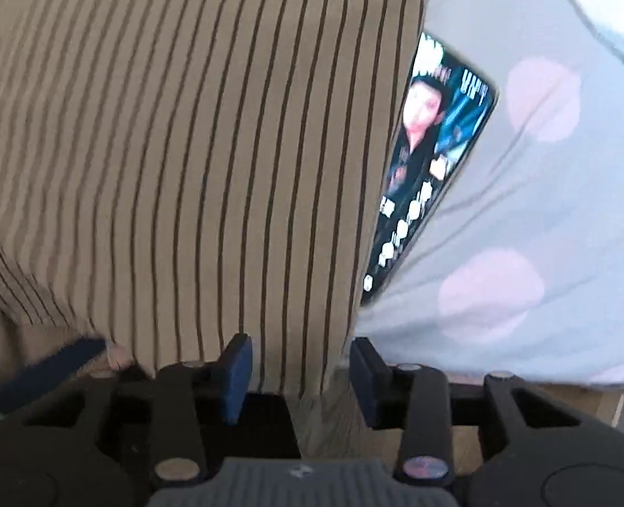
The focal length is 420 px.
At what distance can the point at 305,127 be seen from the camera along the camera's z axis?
0.645ft

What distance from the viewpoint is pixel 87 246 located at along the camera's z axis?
0.197 meters

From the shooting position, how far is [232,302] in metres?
0.202

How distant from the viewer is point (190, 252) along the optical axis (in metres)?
0.200

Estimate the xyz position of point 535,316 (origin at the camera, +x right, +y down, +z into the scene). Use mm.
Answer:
(132, 37, 223)

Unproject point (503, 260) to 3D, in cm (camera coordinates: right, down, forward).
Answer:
(10.7, 0.4, 21.9)

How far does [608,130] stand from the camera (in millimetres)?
216

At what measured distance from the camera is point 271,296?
202mm

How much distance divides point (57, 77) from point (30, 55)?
2.9 centimetres

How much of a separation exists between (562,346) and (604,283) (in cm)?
5.1

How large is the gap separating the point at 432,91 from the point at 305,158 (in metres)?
0.077

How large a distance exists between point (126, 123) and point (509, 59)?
0.217m

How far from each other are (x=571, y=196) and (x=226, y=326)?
21.3cm

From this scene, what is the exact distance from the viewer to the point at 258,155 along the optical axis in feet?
0.646

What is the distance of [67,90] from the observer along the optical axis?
18.7 centimetres

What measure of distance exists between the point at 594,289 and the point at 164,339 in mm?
257

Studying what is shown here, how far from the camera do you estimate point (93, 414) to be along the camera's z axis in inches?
2.69

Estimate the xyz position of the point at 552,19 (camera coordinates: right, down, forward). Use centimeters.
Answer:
(15.4, -15.1, 20.8)
